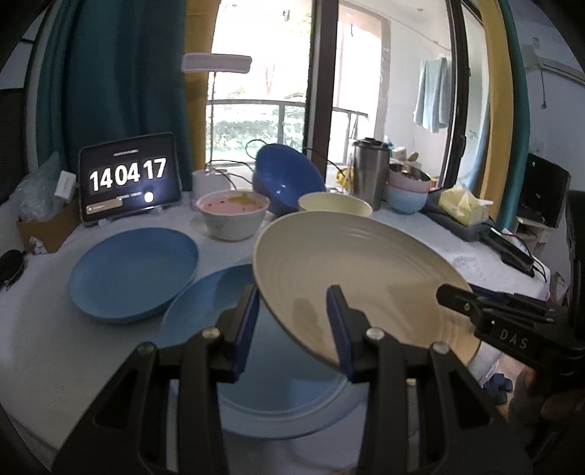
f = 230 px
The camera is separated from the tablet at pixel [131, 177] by 38.7cm.
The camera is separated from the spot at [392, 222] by 46.5cm.
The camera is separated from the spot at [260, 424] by 12.2cm.
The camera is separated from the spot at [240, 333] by 7.8cm.
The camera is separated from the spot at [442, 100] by 124.9cm.
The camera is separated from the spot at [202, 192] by 47.4cm.
